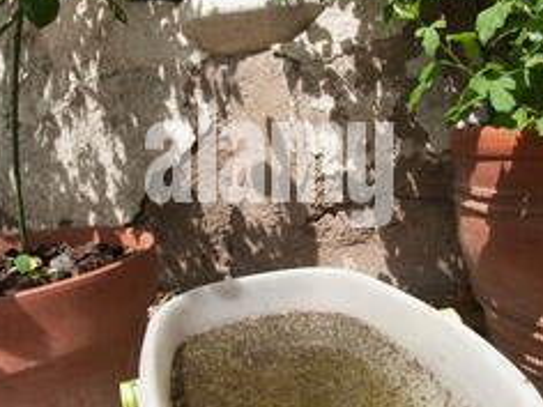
- Can you tell how far the plant stem seen at column 14, row 70 is from the camera? I need it in m. Digits only.
= 0.857
- Depth estimate for the white stone planter seen at column 245, row 17, please. I need it in m. Digits only.
= 1.150
